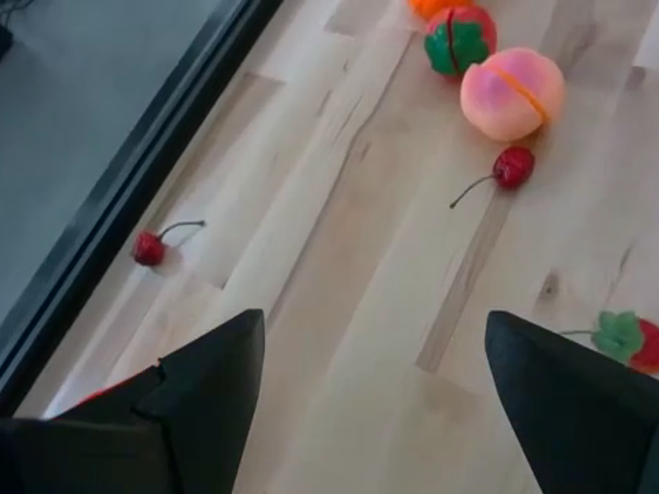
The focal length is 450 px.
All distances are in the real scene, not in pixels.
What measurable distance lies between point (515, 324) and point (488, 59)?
0.696 ft

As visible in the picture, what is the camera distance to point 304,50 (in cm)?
35.5

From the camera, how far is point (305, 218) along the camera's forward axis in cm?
29.6

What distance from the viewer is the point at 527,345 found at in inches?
3.40

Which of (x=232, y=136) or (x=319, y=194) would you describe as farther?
(x=232, y=136)

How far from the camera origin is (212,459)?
7.4 centimetres

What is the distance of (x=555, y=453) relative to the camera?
0.078 m

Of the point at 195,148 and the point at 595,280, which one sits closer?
the point at 595,280

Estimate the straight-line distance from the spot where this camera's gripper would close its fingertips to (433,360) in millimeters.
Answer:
143

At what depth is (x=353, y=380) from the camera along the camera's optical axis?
247mm

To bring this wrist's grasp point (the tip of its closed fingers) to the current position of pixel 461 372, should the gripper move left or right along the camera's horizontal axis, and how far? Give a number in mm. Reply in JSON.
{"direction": "right", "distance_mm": 58}

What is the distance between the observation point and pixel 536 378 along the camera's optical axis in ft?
0.273

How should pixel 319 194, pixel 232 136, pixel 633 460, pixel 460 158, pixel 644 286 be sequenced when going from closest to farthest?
pixel 633 460
pixel 644 286
pixel 460 158
pixel 319 194
pixel 232 136

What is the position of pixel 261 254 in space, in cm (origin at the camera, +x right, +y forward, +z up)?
(-4.5, 29.5, -0.5)

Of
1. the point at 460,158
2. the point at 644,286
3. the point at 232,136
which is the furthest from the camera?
the point at 232,136

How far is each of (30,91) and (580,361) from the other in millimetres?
2471

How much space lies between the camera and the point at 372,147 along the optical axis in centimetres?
30.1

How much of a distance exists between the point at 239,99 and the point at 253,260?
14.1cm

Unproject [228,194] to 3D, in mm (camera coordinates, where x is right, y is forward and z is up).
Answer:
(-73, 322, 38)

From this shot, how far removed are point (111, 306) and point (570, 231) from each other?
30.0 cm

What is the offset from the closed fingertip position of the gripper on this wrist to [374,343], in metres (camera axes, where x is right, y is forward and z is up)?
(0.014, 0.142, -0.035)

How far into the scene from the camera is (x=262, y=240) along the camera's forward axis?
0.979ft

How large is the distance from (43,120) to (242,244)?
204.0cm

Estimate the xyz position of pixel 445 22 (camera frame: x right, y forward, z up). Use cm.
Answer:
(7.1, 27.2, 13.8)

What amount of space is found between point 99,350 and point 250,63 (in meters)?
0.248

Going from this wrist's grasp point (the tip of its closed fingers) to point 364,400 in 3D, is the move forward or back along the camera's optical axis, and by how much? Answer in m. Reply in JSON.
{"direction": "forward", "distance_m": 0.133}

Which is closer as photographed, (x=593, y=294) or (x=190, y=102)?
(x=593, y=294)
